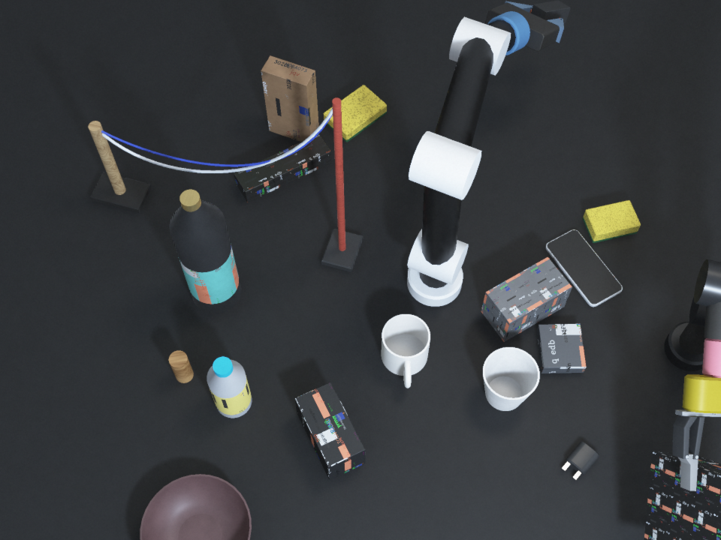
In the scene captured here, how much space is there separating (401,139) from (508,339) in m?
0.46

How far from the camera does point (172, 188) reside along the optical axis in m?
1.86

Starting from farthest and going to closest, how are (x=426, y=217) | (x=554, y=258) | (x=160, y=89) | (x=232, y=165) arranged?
(x=160, y=89), (x=554, y=258), (x=232, y=165), (x=426, y=217)

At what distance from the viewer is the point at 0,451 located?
161.6 cm

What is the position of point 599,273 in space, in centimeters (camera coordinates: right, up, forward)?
(42.8, -0.6, 176.2)

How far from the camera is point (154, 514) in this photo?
153.4cm

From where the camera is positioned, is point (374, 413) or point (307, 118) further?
point (307, 118)

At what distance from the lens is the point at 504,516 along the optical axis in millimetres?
1563

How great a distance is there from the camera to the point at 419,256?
164.7cm

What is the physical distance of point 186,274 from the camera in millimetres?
1635

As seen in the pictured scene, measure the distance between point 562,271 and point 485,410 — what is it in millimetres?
306

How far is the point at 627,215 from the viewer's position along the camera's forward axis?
1792mm

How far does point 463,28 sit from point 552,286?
1.503 ft

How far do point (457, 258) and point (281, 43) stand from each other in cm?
68.2

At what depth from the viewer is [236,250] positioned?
5.892 feet

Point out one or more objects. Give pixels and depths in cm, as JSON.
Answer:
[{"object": "box", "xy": [526, 298], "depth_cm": 166.0}, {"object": "cup", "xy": [509, 377], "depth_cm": 167.1}]

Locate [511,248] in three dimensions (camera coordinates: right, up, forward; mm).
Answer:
(275, 39, 1796)
